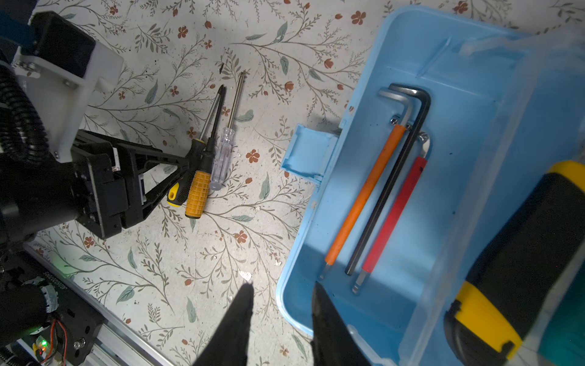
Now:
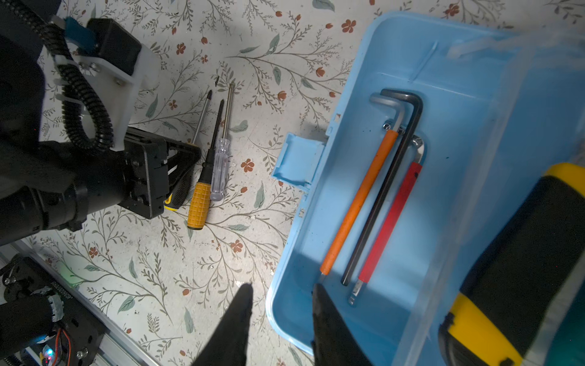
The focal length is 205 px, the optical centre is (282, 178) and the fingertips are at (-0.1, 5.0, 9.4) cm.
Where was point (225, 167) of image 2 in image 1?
[228, 157]
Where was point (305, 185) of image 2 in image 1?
[315, 177]
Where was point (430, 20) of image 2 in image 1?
[446, 16]
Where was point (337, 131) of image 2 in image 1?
[350, 124]
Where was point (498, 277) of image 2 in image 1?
[503, 267]
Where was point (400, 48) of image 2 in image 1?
[412, 42]
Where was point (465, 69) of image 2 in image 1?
[472, 67]
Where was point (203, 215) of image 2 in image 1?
[201, 204]
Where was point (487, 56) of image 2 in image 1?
[497, 55]
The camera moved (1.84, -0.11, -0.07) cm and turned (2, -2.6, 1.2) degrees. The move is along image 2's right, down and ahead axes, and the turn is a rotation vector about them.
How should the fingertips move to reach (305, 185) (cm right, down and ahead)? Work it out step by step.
In image 1: (315, 177)
Lens distortion: small
With the camera's turn undone = (315, 177) rotated by (-2, 2.6, -1.2) degrees = (325, 183)
Shift in x = 325 − 305 = 20 px
Pixels from centre = 325 − 282 = 43 px
Depth = (focal length × move right − pixels from centre × move ahead) ÷ shift = (205 × 1.84 − 43 × (-0.07)) ÷ 20 = (377.2 − (-3.01)) ÷ 20 = 380.21 ÷ 20 = 19.0 cm
Right of the camera = (x − centre x) × depth ÷ focal length = (305 − 282) × 19.0 ÷ 205 = 2.1 cm
Down from the camera = (y − centre y) × depth ÷ focal length = (185 − 178) × 19.0 ÷ 205 = 0.6 cm
Offset = (right, down, depth) − fingertips = (2.1, 0.6, 19.0) − (-0.1, 5.0, 9.4) = (2.2, -4.4, 9.6) cm
Between the fingers? no
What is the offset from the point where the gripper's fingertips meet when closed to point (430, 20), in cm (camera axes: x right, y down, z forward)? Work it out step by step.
In image 1: (446, 16)
Lens distortion: small
With the camera's turn undone = (446, 16) rotated by (-2, 2.6, -1.2) degrees = (454, 18)
Shift in x = 454 − 430 = 24 px
Pixels from centre = 454 − 282 = 172 px
Depth = (focal length × move right − pixels from centre × move ahead) ÷ shift = (205 × 1.84 − 172 × (-0.07)) ÷ 24 = (377.2 − (-12.04)) ÷ 24 = 389.24 ÷ 24 = 16.2 cm
Right of the camera ≈ 11.8 cm
Down from the camera ≈ -11.7 cm
Offset = (right, down, depth) − fingertips = (11.8, -11.7, 16.2) − (-0.1, 5.0, 9.4) = (11.9, -16.7, 6.8) cm
Between the fingers? no
